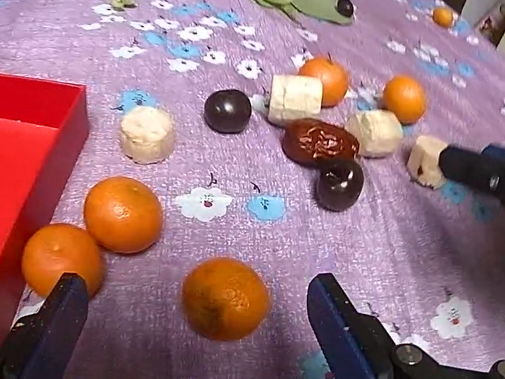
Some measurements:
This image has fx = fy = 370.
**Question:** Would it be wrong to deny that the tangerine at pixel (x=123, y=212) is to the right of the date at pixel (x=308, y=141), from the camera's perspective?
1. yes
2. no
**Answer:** 2

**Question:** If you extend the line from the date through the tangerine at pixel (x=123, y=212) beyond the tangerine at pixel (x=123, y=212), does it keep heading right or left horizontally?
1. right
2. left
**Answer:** 2

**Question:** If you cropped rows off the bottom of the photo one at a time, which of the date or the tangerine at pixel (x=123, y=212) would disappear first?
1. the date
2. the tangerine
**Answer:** 2

